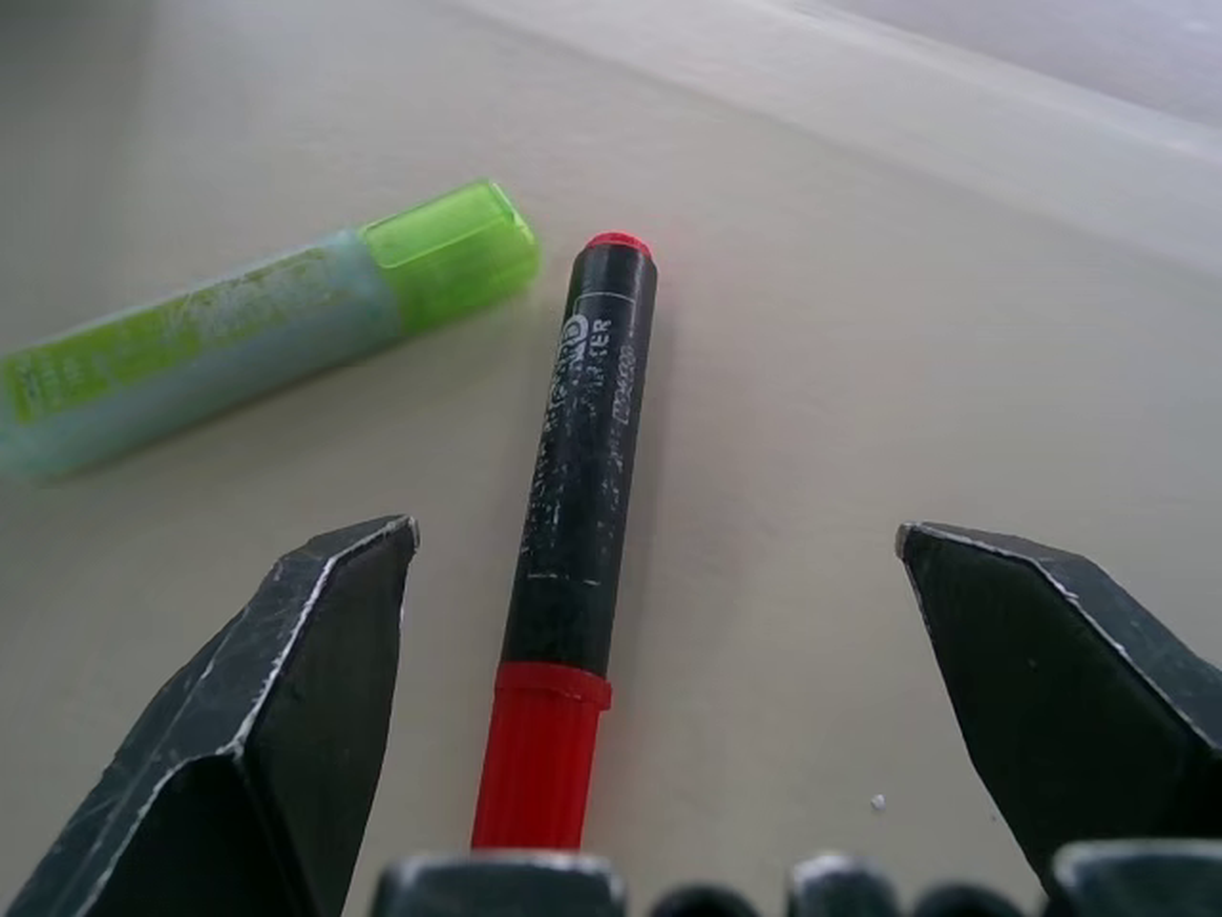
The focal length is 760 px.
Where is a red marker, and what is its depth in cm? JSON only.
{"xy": [554, 688], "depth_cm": 12.1}
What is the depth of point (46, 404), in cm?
14.0
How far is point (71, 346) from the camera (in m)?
0.144
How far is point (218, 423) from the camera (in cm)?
15.1
